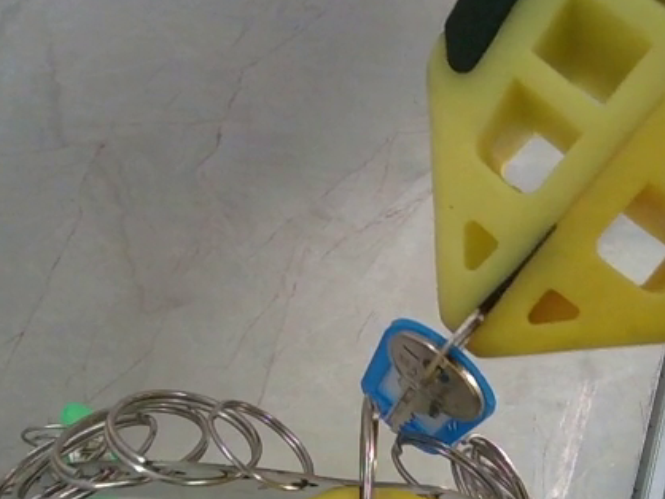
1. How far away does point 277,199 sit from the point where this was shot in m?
0.297
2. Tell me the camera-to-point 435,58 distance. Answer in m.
0.076
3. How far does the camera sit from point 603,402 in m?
0.266
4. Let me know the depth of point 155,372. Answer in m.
0.252
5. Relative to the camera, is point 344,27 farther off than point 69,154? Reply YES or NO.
YES
